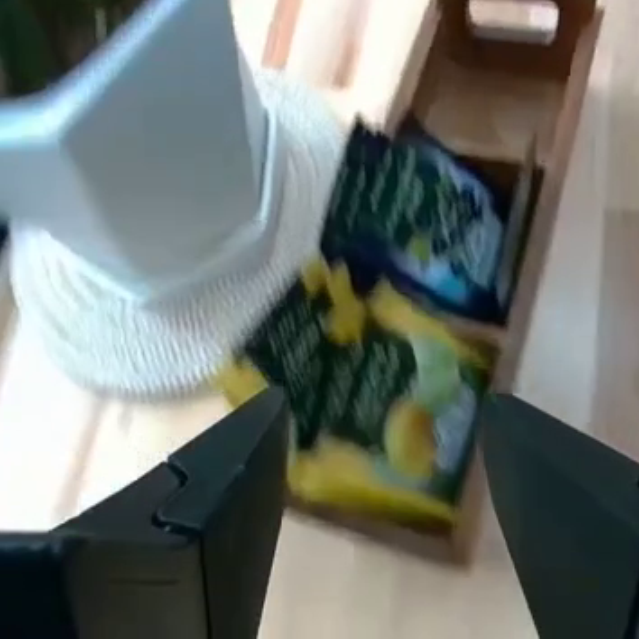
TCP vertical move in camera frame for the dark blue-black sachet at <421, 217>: up
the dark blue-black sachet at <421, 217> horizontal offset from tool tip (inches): right by 0.8
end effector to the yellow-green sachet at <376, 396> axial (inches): 3.2
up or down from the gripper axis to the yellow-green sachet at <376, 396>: down
